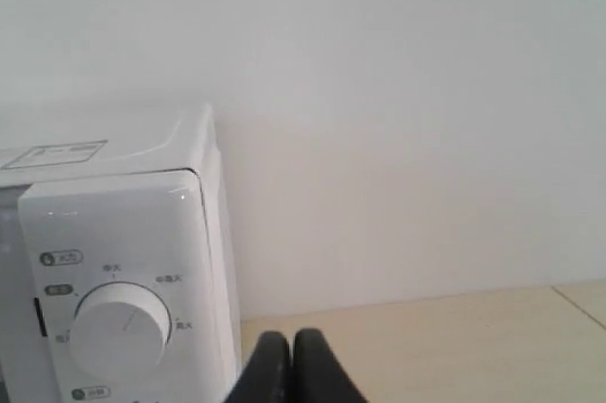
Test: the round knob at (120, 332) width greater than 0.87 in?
Yes.
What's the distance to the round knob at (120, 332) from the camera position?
About 26.2 cm.
